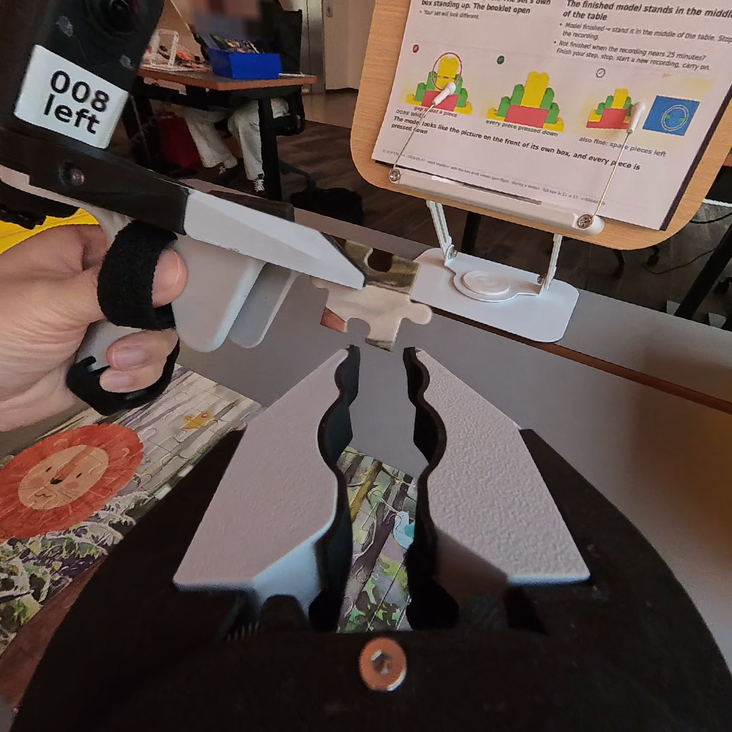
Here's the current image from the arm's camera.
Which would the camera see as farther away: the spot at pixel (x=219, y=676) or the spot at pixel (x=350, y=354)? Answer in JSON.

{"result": "spot at pixel (x=350, y=354)"}

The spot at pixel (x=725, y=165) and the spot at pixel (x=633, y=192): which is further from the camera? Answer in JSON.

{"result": "spot at pixel (x=725, y=165)"}

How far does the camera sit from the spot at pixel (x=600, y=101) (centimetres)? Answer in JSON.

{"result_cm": 33.4}

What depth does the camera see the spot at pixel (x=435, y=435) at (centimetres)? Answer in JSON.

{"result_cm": 9.4}

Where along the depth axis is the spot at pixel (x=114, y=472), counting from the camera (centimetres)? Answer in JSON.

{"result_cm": 29.5}

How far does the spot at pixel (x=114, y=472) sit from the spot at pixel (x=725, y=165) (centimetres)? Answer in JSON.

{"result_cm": 165.8}

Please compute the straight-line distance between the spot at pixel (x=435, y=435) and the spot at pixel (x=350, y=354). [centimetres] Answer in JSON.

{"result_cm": 4.5}

